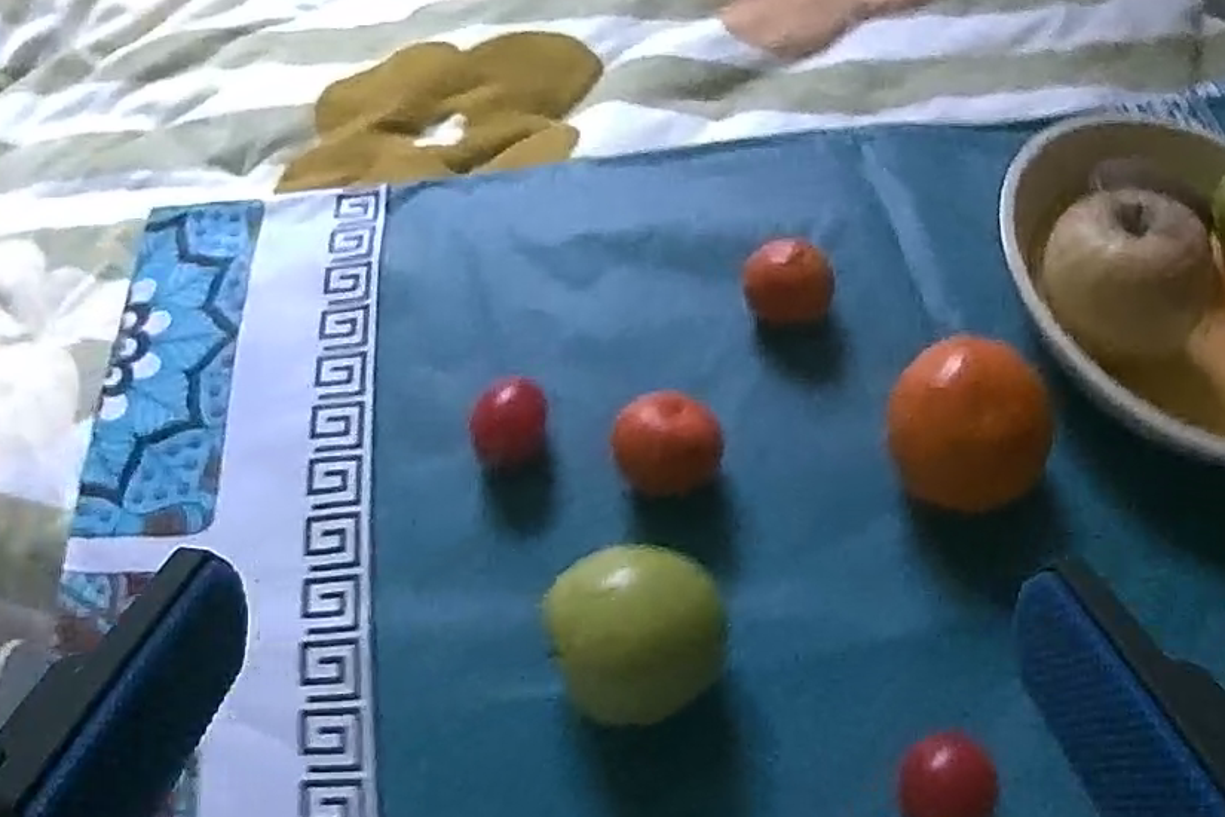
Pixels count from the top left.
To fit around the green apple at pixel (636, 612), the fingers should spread 5 cm.
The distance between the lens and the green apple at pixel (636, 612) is 24 cm.
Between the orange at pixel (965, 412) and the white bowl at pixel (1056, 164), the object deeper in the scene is the white bowl.
